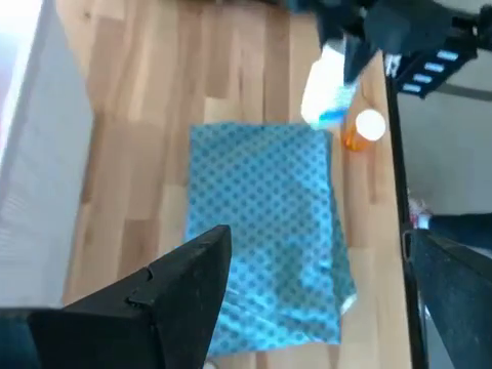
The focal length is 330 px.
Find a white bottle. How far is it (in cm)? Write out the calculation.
Location: (329, 93)
Endpoints: (308, 78), (354, 92)
Span in pixels = √((354 - 308)² + (92 - 78)²) = 48 px
True span ≈ 5.3 cm
Distance from the camera = focal length × true span / span in pixels = 330 × 5.3 / 48 = 36.4 cm
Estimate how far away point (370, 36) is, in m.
0.262
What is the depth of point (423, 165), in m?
1.740
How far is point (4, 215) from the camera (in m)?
0.230
